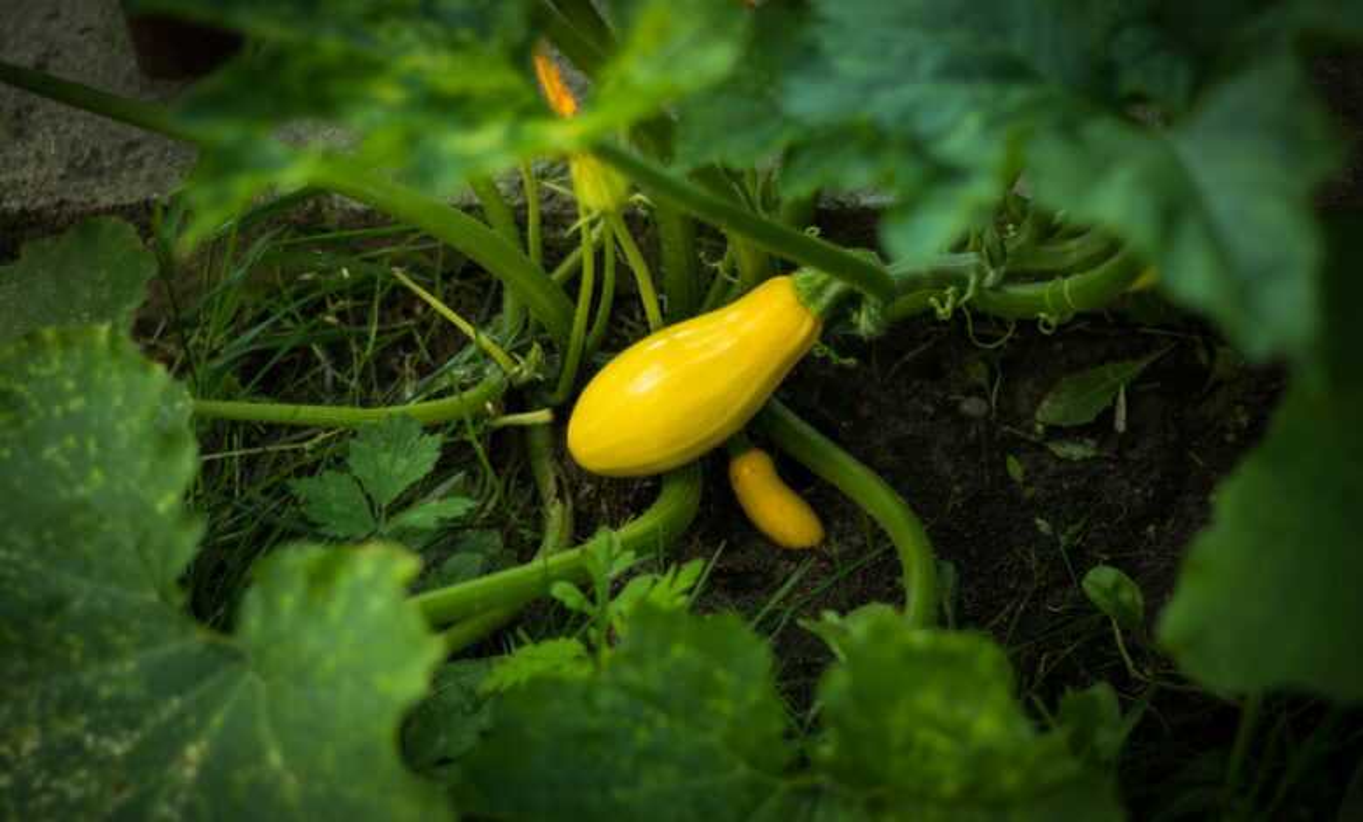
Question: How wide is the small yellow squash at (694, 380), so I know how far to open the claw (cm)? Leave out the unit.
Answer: 7.6

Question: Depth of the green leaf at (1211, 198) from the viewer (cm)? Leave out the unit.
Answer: 82.4

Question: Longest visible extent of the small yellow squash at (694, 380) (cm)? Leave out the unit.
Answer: 18.5

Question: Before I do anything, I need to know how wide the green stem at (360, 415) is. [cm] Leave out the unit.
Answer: 1.1

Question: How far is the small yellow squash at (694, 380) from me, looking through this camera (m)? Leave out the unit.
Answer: 1.219

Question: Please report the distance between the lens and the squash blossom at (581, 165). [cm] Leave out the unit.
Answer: 105.3

